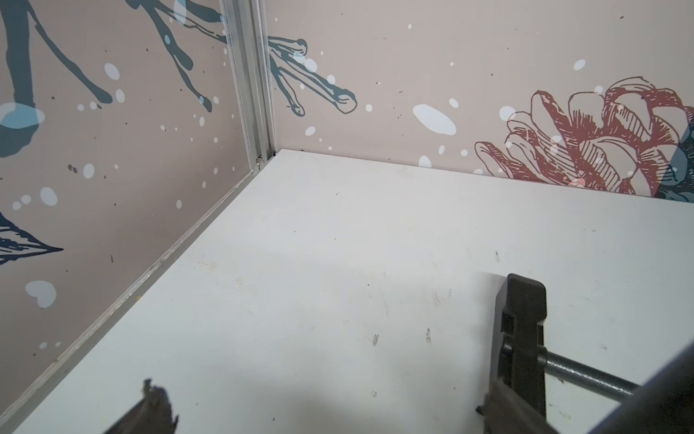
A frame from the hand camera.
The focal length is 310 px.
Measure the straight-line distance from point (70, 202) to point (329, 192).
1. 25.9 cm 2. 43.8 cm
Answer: 1.
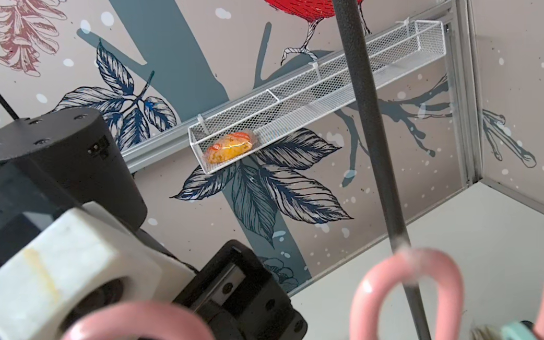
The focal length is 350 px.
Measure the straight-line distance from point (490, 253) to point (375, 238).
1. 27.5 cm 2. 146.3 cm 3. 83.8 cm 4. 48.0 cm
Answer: 1.
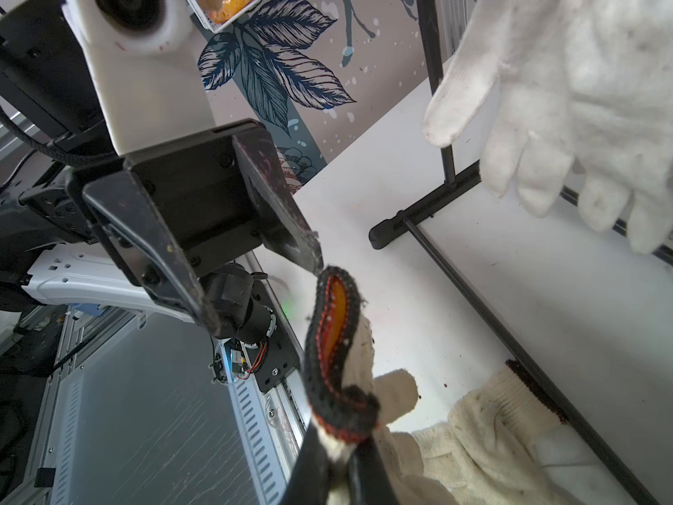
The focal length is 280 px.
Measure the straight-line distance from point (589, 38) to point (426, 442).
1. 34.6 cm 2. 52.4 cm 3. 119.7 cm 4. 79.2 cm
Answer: 1.
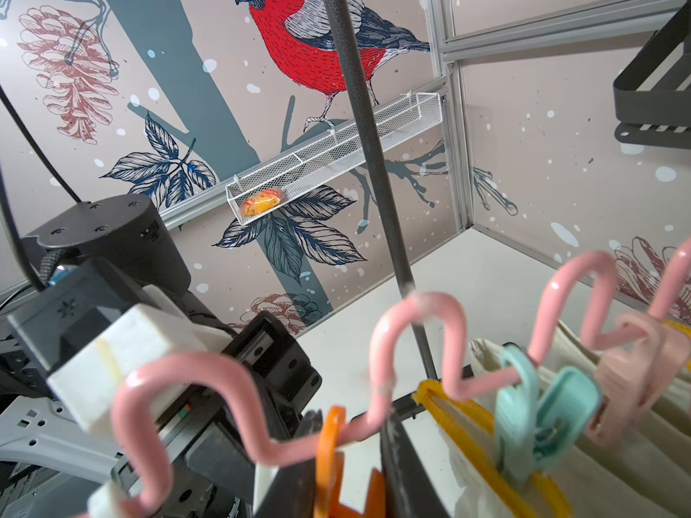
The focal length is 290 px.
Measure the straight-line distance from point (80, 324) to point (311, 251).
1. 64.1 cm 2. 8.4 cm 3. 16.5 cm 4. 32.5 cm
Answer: 1.
